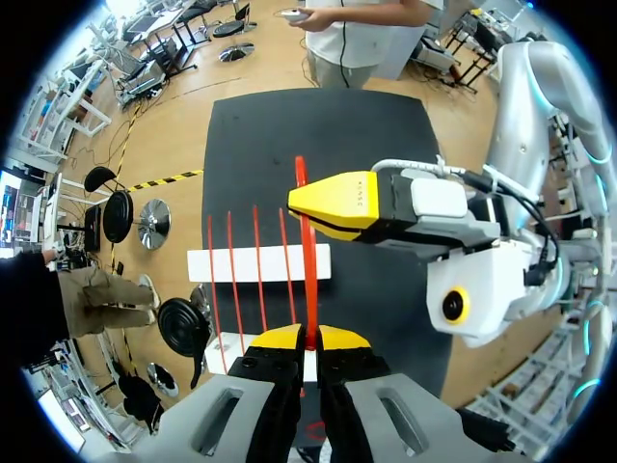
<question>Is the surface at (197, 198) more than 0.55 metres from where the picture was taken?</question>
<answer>yes</answer>
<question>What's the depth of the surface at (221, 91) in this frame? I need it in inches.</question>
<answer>about 50.4 inches</answer>
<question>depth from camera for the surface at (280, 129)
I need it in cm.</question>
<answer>about 48.3 centimetres</answer>
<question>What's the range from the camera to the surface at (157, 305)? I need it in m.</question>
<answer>about 1.168 metres</answer>
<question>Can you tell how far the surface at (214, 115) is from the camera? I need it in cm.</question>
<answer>about 47.9 centimetres</answer>
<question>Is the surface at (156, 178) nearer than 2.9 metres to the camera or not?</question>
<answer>yes</answer>
